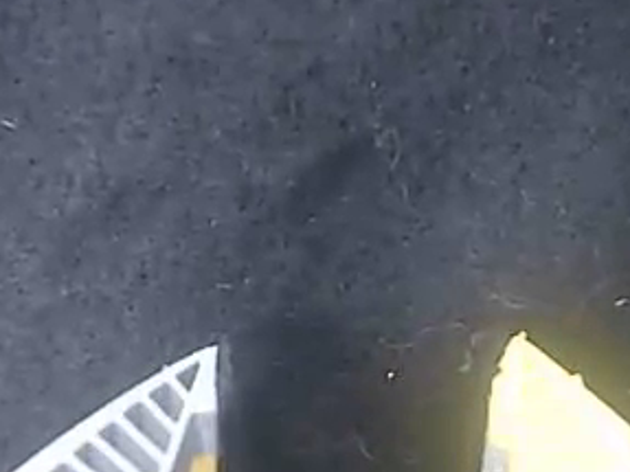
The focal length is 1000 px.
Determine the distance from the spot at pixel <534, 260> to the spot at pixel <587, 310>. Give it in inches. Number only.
0.4
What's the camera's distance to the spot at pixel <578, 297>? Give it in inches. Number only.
5.2
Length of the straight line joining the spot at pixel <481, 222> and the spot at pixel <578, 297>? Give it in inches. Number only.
0.6
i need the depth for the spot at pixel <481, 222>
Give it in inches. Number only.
5.2
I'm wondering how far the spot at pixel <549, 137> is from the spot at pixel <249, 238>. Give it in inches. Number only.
1.6
